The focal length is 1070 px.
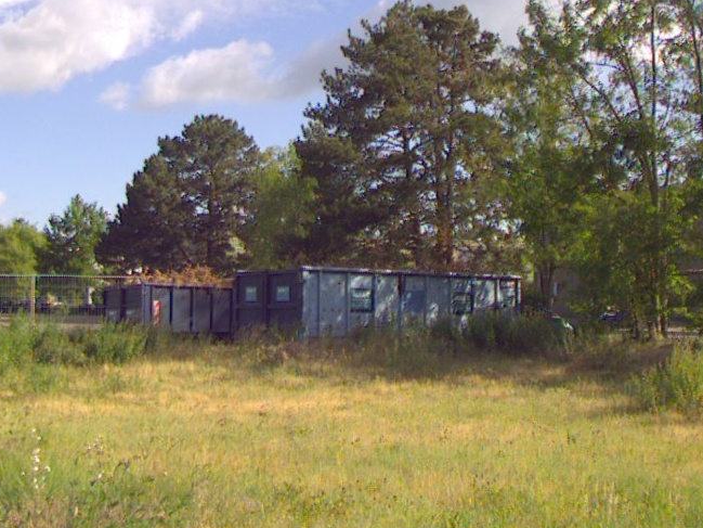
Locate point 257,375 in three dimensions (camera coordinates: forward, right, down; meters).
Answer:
(16.05, -1.44, 1.62)

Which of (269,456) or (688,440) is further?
(688,440)

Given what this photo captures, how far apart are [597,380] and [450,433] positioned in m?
6.10

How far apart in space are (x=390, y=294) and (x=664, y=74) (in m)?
7.63

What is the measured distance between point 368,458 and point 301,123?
52.1 m

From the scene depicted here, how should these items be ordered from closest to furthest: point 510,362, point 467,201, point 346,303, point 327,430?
point 327,430 → point 510,362 → point 346,303 → point 467,201

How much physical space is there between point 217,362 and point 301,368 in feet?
4.82

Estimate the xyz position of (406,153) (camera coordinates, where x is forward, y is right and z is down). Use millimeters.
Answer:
(63957, 3103, -6302)

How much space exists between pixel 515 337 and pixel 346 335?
3.86m

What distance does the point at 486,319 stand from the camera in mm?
22477

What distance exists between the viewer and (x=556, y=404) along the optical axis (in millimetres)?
13695

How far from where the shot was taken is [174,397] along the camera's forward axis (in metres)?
13.8

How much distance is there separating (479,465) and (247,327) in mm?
11182

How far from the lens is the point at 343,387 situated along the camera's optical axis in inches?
583

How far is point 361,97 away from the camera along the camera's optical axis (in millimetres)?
63245

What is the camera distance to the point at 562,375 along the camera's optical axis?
15.1 m

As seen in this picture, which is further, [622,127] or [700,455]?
[622,127]

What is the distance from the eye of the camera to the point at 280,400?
13.5 m

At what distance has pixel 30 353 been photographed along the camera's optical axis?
16443 millimetres

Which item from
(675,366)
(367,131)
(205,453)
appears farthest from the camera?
(367,131)

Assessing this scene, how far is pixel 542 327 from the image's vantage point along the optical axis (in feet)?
72.0

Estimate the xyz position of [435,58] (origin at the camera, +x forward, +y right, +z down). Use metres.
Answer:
(68.66, 5.16, -12.52)

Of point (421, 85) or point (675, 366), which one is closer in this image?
point (675, 366)
